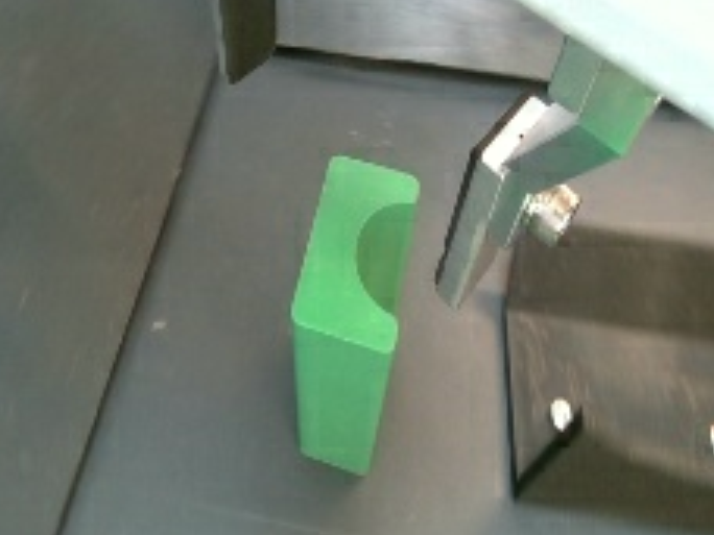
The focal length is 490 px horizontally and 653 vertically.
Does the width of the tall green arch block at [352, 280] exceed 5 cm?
No

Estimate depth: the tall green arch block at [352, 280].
About 17.0 cm

